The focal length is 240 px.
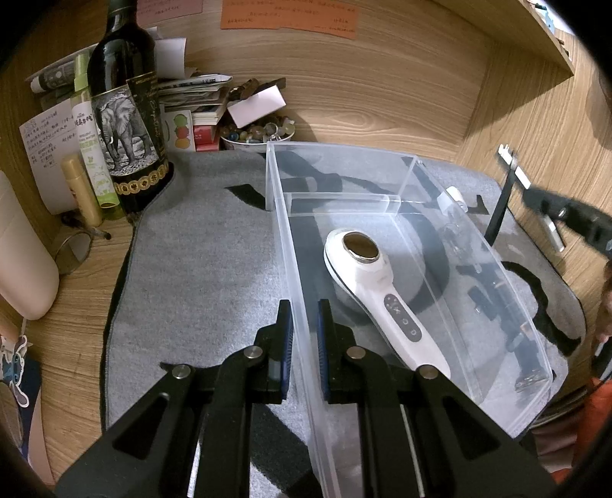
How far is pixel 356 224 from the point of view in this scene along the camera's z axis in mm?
247

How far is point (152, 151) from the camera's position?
17.5 centimetres

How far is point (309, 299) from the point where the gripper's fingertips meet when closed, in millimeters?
50

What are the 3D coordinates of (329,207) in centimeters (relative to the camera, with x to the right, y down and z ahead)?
(2.5, -4.4, 25.0)

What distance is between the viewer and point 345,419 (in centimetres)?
12.1

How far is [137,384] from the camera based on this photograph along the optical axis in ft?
0.370

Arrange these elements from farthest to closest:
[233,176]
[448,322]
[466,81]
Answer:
[466,81]
[233,176]
[448,322]

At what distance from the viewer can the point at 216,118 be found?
0.233 meters

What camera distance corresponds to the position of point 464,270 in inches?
6.53

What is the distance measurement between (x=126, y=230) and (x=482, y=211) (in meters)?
0.527

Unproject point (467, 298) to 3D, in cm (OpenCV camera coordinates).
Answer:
(14.5, 4.5, 17.1)

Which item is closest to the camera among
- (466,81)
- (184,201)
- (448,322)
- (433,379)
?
(433,379)

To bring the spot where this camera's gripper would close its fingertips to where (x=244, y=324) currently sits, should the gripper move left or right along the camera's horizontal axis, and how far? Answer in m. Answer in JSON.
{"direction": "left", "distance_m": 0.045}

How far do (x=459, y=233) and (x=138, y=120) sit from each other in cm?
29.5

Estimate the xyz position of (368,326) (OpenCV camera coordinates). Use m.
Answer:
(0.047, 0.060, 0.169)

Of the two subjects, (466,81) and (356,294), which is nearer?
(356,294)

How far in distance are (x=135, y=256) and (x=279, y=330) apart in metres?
0.177

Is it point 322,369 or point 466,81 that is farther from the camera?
point 466,81

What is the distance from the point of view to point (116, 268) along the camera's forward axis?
0.586 feet

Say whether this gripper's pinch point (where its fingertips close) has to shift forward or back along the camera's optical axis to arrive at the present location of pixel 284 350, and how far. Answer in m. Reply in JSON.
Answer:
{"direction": "back", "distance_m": 0.048}

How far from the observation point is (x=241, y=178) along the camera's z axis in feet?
0.867

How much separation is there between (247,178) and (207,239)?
10.0cm

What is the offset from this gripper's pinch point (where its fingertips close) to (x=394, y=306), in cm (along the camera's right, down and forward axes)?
(6.4, 0.7, 2.6)

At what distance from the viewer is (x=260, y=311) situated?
6.64 inches

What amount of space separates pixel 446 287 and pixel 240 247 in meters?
0.198

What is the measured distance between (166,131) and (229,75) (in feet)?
0.469

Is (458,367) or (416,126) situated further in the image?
(416,126)
